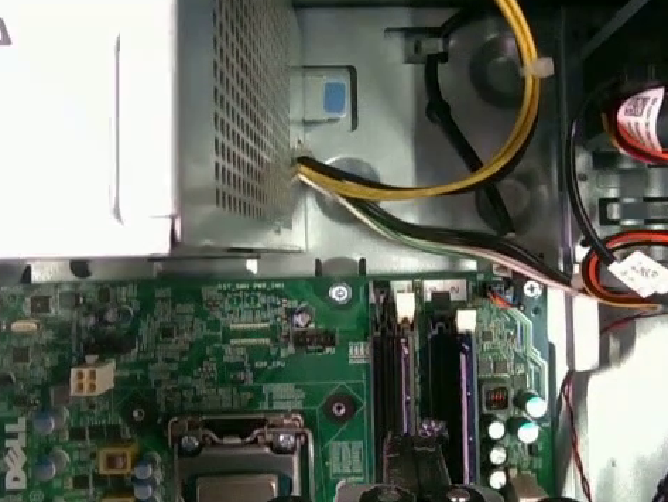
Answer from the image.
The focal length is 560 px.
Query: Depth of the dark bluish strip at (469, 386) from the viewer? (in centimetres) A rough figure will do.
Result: 19 cm
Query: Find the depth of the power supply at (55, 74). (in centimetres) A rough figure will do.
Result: 7 cm
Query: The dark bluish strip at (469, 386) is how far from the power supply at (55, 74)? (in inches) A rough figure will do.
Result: 6 in
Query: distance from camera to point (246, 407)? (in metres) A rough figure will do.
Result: 0.22 m
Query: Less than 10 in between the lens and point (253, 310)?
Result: Yep
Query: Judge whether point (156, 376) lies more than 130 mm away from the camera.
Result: Yep
